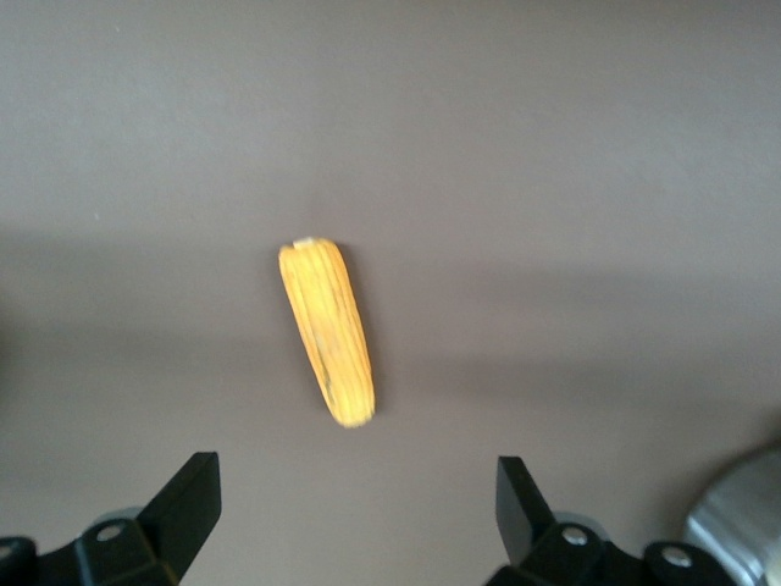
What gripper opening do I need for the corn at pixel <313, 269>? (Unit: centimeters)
4.6 centimeters

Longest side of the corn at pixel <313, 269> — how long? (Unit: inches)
6.2 inches

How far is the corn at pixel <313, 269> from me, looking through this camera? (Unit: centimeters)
35.2 centimeters

